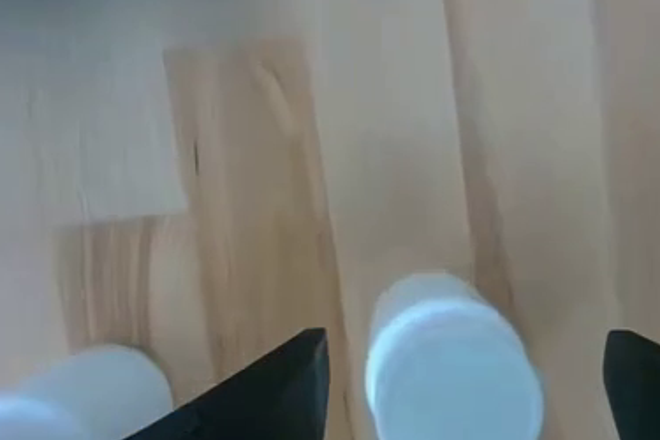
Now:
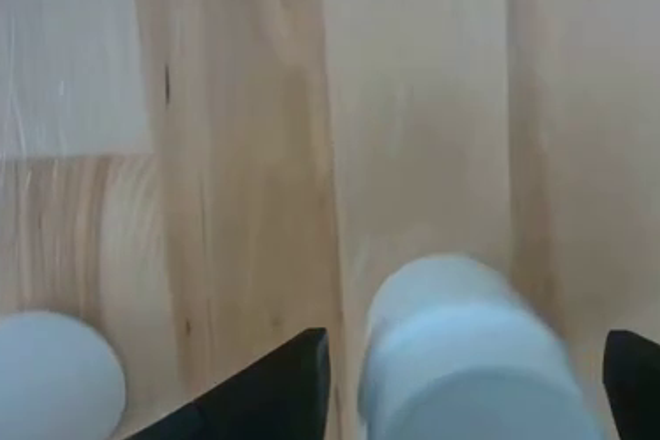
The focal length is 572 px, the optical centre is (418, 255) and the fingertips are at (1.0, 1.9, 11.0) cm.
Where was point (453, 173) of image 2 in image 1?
[422, 207]
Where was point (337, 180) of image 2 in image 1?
[332, 220]
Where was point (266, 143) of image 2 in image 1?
[274, 197]
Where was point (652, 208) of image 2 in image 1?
[583, 222]
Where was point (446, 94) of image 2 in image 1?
[411, 146]
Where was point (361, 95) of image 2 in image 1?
[346, 153]
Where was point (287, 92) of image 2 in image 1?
[290, 157]
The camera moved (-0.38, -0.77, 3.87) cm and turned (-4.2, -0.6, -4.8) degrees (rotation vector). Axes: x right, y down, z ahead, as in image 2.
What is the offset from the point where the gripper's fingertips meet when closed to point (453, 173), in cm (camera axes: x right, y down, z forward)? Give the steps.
Match in image 1: (422, 207)
Lens distortion: small
Without the rotation = (422, 207) rotated by (4.2, 0.6, 4.8) degrees = (434, 165)
Shift in x = 434 − 453 = -19 px
Pixels from centre = 434 − 418 = 16 px
Depth = (focal length × move right − pixels from centre × move ahead) ÷ shift = (572 × (-0.38) − 16 × 3.87) ÷ (-19) = (-217.36 − 61.92) ÷ (-19) = -279.28 ÷ (-19) = 14.7 cm
Right of the camera = (x − centre x) × depth ÷ focal length = (453 − 418) × 14.7 ÷ 572 = 0.9 cm
Down from the camera = (y − centre y) × depth ÷ focal length = (173 − 255) × 14.7 ÷ 572 = -2.1 cm
From the fingertips = (right, down, depth) − fingertips = (0.9, -2.1, 14.7) − (1.0, 1.9, 11.0) = (-0.1, -4.0, 3.7) cm
Between the fingers? no
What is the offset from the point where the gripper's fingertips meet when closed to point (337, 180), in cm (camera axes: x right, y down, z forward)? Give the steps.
Match in image 1: (332, 220)
Lens distortion: small
Without the rotation = (332, 220) rotated by (4.2, 0.6, 4.8) degrees = (342, 171)
Shift in y = 171 − 180 = -9 px, too small to triangulate
Depth by eye ≈ 14.4 cm
Right of the camera = (x − centre x) × depth ÷ focal length = (337 − 418) × 14.4 ÷ 572 = -2.0 cm
Down from the camera = (y − centre y) × depth ÷ focal length = (180 − 255) × 14.4 ÷ 572 = -1.9 cm
From the fingertips = (right, down, depth) − fingertips = (-2.0, -1.9, 14.4) − (1.0, 1.9, 11.0) = (-3.0, -3.8, 3.4) cm
Between the fingers? no
